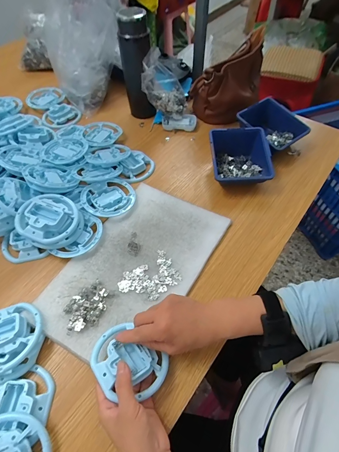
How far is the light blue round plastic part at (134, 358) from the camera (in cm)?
35.1
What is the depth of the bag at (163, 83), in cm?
65.2
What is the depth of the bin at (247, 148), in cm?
56.9
